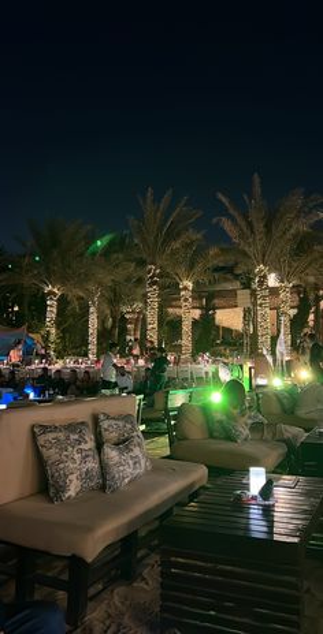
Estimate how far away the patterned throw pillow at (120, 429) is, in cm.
443.8
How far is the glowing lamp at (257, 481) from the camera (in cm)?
381.4
